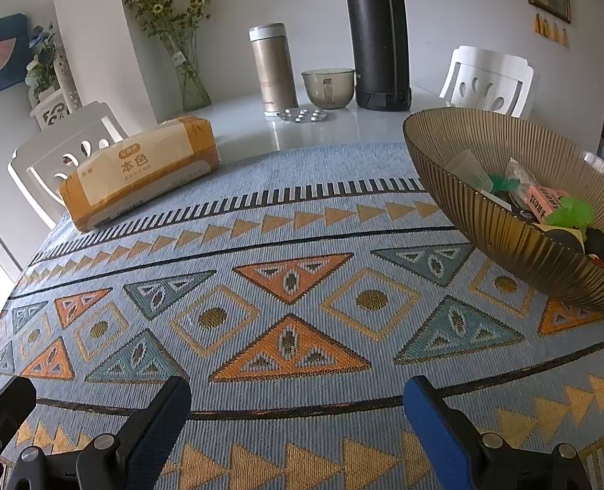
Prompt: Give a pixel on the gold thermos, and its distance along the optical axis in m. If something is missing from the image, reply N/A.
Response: (273,72), 0.50 meters

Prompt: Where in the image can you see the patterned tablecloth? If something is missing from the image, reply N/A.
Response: (291,295)

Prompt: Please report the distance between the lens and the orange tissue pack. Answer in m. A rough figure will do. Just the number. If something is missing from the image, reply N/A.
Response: 0.30

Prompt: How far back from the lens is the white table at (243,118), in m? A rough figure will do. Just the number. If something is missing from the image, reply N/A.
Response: 0.58

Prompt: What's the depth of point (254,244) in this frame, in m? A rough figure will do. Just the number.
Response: 0.23

